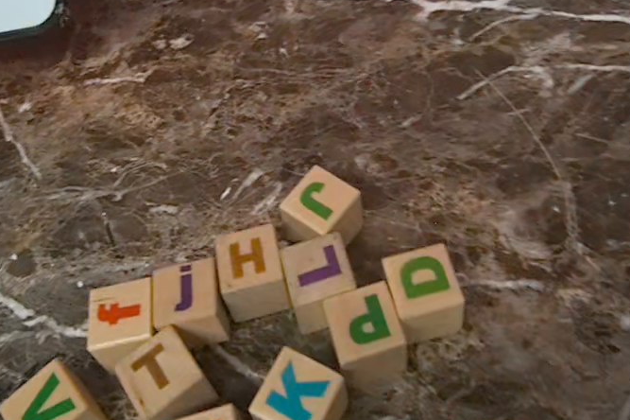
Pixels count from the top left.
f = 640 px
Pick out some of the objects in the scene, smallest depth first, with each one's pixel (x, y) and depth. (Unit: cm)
wooden letter block: [369, 343]; 27.0 cm
wooden letter block: [429, 301]; 27.8 cm
wooden letter block: [120, 315]; 29.1 cm
wooden letter block: [318, 270]; 29.2 cm
wooden letter block: [186, 296]; 29.2 cm
wooden letter block: [252, 285]; 29.2 cm
wooden letter block: [321, 204]; 31.3 cm

